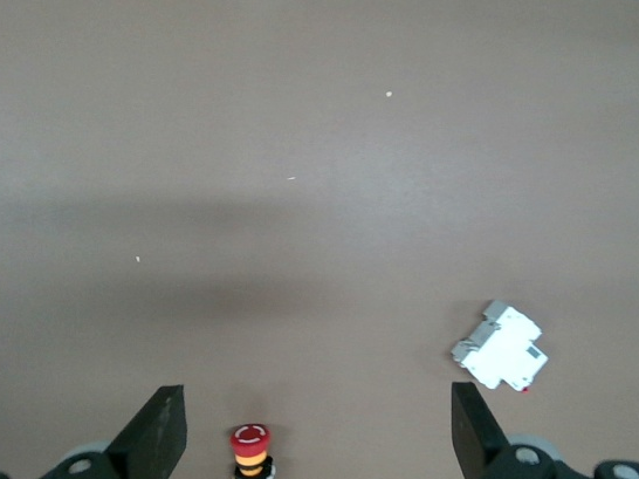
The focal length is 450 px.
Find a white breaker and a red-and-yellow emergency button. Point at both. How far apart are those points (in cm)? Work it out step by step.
White breaker: at (502, 348), depth: about 44.1 cm
Red-and-yellow emergency button: at (251, 453), depth: about 42.4 cm
Difference in the image plane: about 26.0 cm
Depth difference = 44.1 - 42.4 = 1.7 cm
Total distance = sqrt(difference in the image plane^2 + depth difference^2) = sqrt(26.0^2 + 1.7^2) = 26.1 cm
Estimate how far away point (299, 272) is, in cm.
45.2
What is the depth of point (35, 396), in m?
0.435
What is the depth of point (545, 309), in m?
0.479
